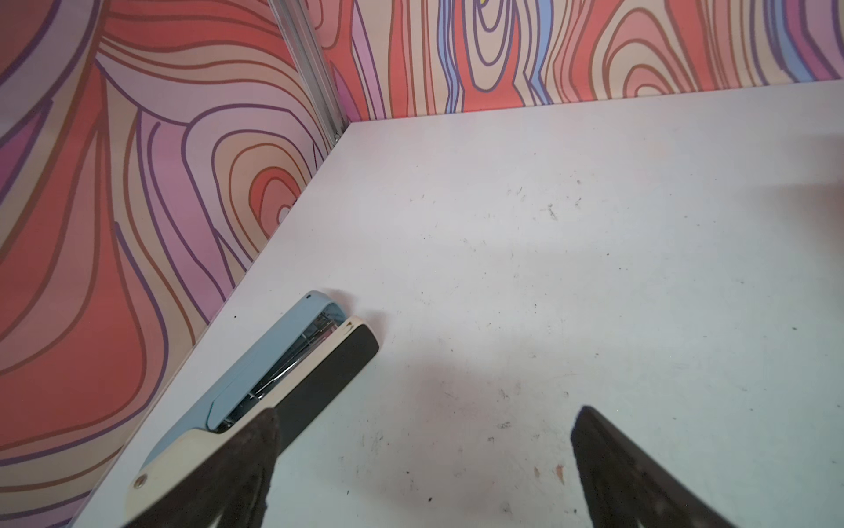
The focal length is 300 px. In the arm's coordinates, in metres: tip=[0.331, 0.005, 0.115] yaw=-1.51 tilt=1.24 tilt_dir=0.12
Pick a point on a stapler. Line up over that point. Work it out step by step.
Stapler: pixel (279, 391)
Where the gripper would land: (452, 490)
Gap right in the picture ~ -0.100 m
Gap up in the picture ~ 0.045 m
Picture right, in the arm's axes = (cos(yaw), sin(yaw)) = (cos(-1.51), sin(-1.51)) = (0.061, -0.998)
Picture up, in the arm's axes = (-sin(yaw), cos(yaw)) = (0.998, 0.061)
Move = gap right * picture right + gap up * picture up = -0.100 * (0.061, -0.998) + 0.045 * (0.998, 0.061) = (0.039, 0.103) m
Target = tip + move = (0.331, 0.005) + (0.039, 0.103) = (0.370, 0.108) m
Distance to move = sqrt(0.039**2 + 0.103**2) = 0.110 m
Lined up to begin with (within 0.02 m)? 0.110 >= 0.02, so no
